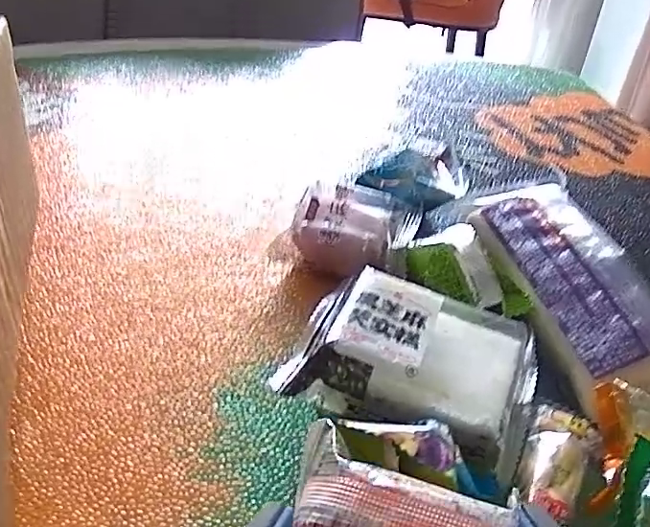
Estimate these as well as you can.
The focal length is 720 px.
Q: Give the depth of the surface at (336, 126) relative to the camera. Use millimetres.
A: ~410 millimetres.
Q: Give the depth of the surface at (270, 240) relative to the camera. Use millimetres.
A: ~310 millimetres.
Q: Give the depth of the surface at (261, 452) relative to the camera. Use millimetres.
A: ~218 millimetres.
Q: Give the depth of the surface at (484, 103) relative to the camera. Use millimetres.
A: ~474 millimetres.
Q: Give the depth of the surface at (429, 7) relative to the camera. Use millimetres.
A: ~1798 millimetres.
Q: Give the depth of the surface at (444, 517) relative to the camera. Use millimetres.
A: ~133 millimetres.
